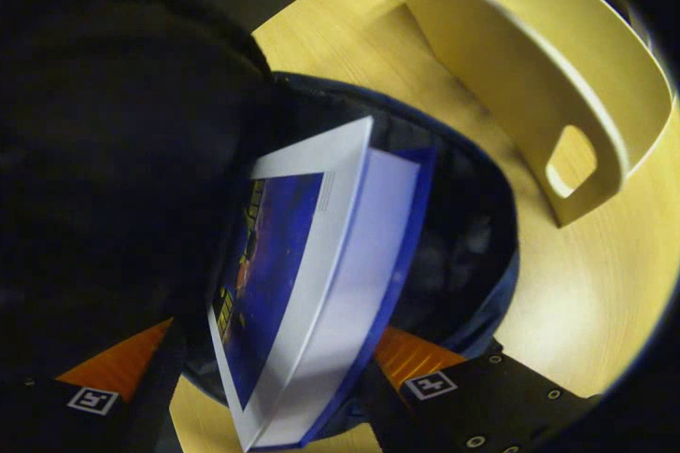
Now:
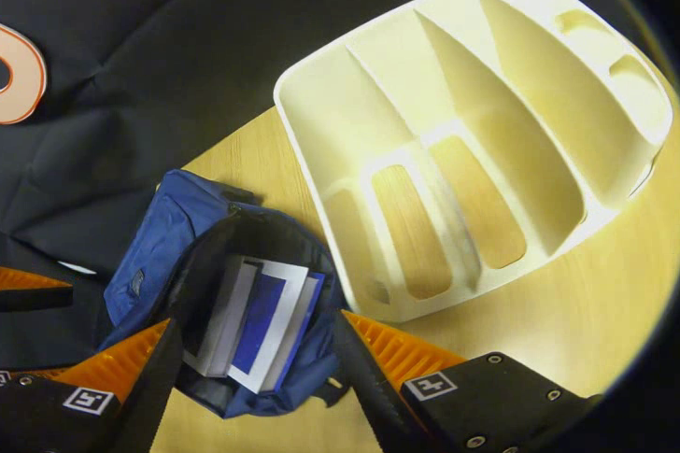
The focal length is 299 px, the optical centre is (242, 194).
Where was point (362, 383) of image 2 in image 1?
on the gripper
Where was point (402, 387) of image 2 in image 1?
on the gripper
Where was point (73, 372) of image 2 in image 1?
on the gripper
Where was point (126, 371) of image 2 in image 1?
on the gripper
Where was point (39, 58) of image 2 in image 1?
out of view
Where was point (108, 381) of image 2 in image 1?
on the gripper
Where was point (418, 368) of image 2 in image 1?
on the gripper
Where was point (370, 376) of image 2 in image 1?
on the gripper
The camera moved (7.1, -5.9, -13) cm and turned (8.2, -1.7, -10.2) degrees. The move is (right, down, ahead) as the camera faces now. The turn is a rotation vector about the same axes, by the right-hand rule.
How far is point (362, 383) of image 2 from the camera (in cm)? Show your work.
Same point in image 1: it moves with the camera, so can't triangulate
Depth ≈ 8.3 cm
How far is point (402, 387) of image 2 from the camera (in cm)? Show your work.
Same point in image 1: it moves with the camera, so can't triangulate
Depth ≈ 6.3 cm
